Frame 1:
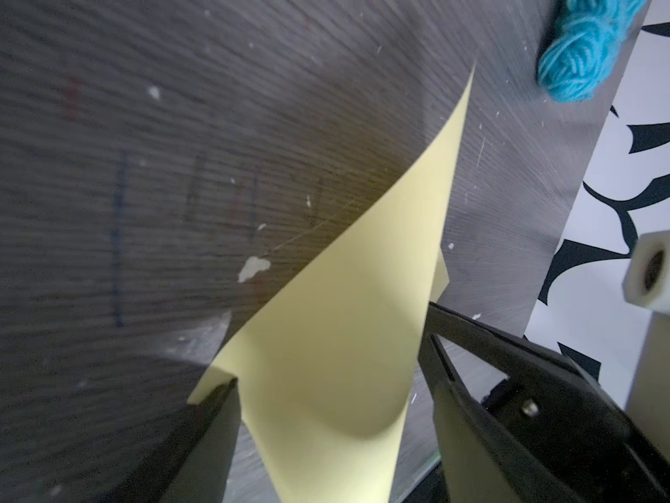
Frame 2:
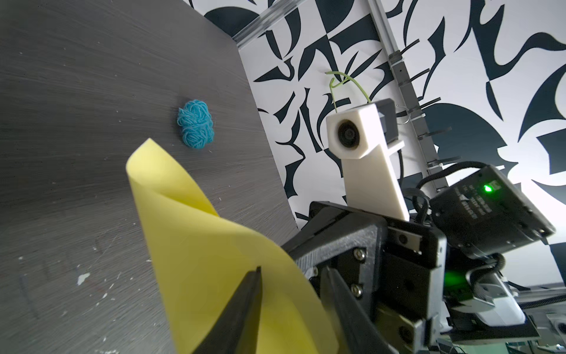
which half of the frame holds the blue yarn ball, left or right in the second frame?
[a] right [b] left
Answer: [b] left
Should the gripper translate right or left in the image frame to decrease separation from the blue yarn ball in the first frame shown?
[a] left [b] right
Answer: [b] right
